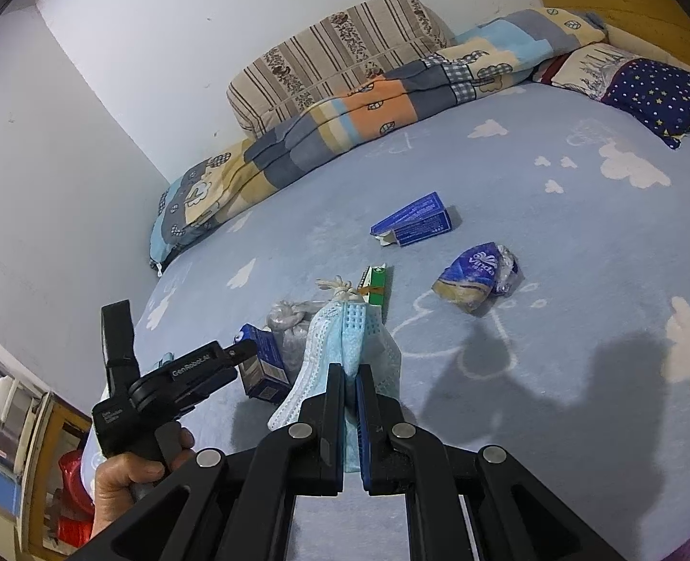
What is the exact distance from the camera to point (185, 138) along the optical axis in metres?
1.052

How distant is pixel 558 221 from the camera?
26.8cm

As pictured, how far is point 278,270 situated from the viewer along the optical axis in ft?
1.646

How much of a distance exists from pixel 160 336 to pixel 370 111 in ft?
2.560

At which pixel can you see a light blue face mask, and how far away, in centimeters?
(349, 337), 11.2 centimeters

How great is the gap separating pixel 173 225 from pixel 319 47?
0.779m

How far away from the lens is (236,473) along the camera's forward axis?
2.30 inches

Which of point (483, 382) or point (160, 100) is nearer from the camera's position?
point (483, 382)

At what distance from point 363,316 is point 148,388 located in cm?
15.7

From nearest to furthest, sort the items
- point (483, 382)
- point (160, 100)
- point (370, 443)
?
point (370, 443)
point (483, 382)
point (160, 100)

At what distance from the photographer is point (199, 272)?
0.744m

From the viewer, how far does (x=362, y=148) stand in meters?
0.735

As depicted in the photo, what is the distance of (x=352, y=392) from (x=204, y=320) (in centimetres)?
51.0

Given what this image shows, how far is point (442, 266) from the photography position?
0.316 m

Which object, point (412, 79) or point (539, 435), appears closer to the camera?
point (539, 435)

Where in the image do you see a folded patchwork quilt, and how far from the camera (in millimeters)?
[349,121], 703 millimeters

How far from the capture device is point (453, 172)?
0.443m

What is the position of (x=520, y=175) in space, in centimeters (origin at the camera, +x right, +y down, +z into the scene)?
(25.3, -15.5, 35.3)

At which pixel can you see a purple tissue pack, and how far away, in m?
(479, 274), 0.246 m

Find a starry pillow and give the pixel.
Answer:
[661, 92]

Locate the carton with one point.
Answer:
(263, 366)

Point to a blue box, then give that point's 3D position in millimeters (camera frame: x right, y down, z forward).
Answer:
[414, 226], at (83, -64, 342)

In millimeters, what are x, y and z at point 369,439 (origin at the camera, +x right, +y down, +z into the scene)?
(7, 42, 71)
